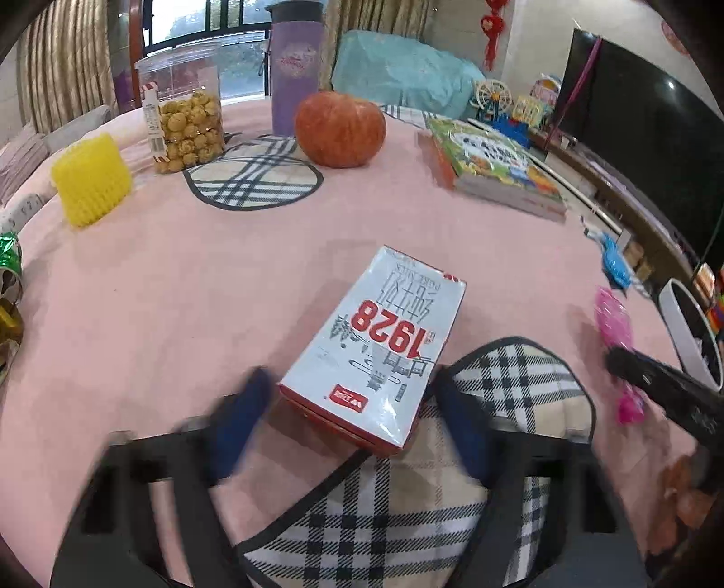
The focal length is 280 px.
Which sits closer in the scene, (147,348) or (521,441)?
(521,441)

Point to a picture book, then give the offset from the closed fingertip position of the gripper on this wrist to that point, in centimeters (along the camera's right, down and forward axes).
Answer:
(493,165), offset (16.4, -18.3, 12.8)

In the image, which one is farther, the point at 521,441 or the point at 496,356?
the point at 496,356

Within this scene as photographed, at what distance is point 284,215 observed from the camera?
19.2 cm

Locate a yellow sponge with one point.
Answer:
(91, 179)

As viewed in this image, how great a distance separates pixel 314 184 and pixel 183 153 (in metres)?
0.16

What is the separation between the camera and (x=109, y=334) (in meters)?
0.12

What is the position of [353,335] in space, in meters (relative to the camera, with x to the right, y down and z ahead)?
(0.002, 0.014, 0.102)

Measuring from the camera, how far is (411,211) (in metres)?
0.21

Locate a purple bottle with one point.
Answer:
(297, 68)

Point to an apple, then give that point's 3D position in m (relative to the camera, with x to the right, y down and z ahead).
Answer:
[340, 129], at (-0.008, -0.152, 0.221)

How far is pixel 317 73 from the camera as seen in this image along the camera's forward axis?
0.27m

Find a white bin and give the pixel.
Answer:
(688, 335)

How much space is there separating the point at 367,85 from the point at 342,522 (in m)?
2.02

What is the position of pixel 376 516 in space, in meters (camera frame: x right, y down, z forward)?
(0.011, 0.086, 0.084)

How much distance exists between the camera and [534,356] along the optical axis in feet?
0.44

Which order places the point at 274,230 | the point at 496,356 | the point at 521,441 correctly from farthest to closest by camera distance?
the point at 274,230 → the point at 496,356 → the point at 521,441

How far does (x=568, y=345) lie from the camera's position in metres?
0.14

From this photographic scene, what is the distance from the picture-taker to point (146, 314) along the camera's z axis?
0.13 meters

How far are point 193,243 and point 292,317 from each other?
0.09 m

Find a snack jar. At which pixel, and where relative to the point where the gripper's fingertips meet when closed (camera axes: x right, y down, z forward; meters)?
(186, 118), offset (-0.172, -0.225, 0.083)

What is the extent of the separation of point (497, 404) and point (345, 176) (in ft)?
0.72

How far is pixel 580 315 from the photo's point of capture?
16.3 cm
